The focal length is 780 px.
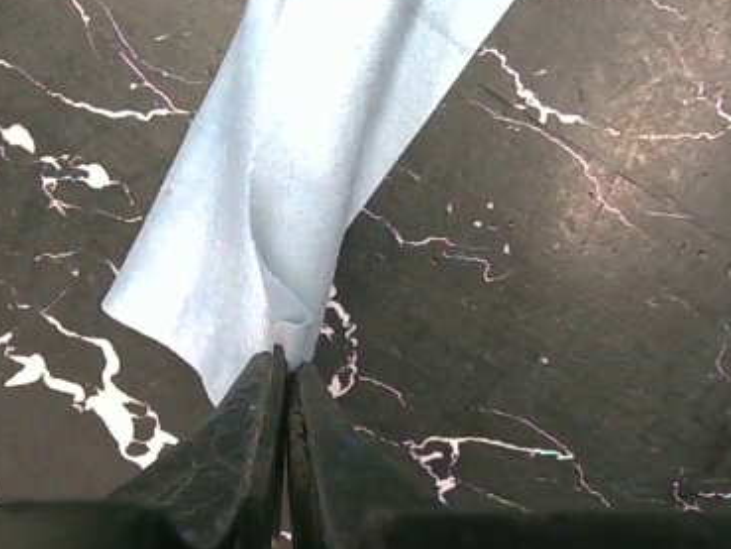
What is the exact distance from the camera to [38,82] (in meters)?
0.186

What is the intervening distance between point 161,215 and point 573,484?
0.411 feet

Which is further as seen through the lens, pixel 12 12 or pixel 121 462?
pixel 121 462

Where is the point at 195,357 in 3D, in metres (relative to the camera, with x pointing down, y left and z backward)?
(0.022, 0.044, -0.199)

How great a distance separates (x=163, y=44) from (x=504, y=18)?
8.0 cm

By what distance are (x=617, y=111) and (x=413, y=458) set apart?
0.098 meters

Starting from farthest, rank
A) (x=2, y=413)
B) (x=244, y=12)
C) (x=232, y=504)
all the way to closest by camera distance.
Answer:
(x=2, y=413)
(x=244, y=12)
(x=232, y=504)

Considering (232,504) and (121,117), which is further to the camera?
(121,117)

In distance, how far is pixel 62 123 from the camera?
18.8 centimetres

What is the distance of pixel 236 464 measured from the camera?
0.091 metres

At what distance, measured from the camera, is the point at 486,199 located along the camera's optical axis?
189 millimetres

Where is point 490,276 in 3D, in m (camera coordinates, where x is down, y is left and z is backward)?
(0.000, -0.030, -0.193)

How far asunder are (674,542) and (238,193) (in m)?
0.160

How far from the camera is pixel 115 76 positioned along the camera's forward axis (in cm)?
18.5

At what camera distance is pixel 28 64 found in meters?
0.185

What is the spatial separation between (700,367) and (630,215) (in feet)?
0.137

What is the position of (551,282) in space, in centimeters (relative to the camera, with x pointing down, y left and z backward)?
(0.2, -4.4, -19.3)

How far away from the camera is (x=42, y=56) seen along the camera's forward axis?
0.185 m

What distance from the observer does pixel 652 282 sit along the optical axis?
0.192 metres

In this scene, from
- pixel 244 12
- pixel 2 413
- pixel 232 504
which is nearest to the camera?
pixel 232 504

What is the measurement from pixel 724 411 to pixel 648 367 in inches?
0.84

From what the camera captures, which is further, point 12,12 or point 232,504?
point 12,12

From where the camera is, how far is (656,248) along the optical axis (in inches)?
7.48
